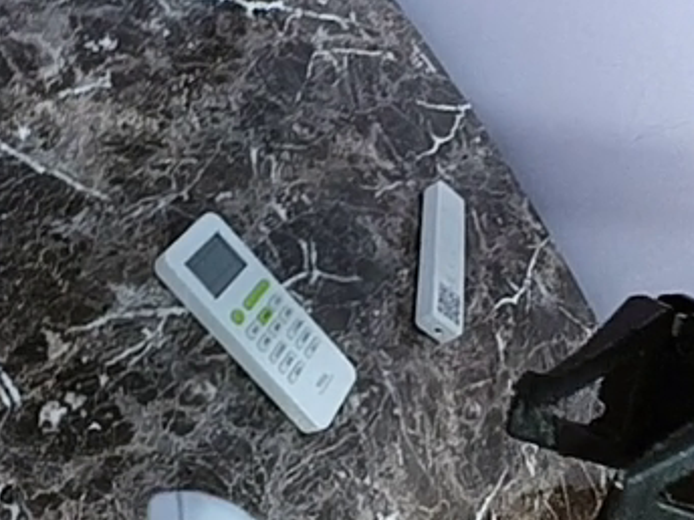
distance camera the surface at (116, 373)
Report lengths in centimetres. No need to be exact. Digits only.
33
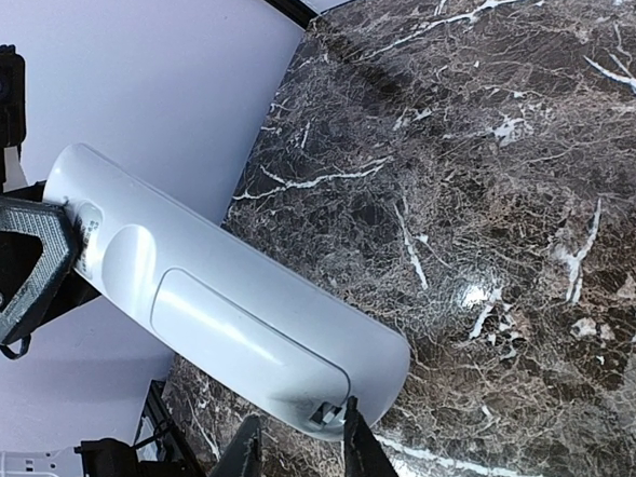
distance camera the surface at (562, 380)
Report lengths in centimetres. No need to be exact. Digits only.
18
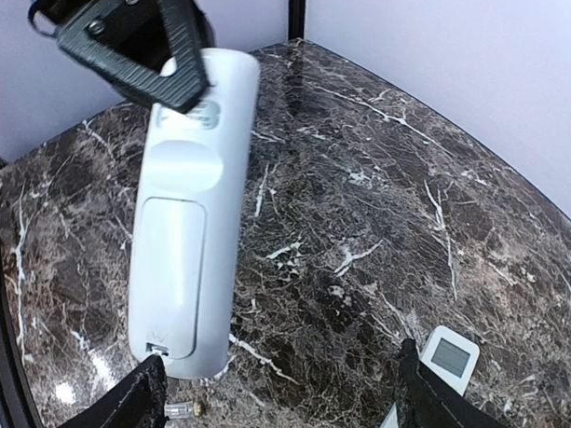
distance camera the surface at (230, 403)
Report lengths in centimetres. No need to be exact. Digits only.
24
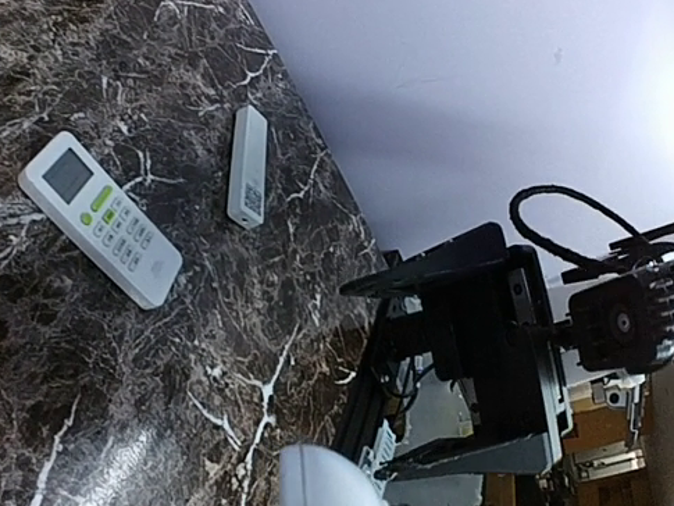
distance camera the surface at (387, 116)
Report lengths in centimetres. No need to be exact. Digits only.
76
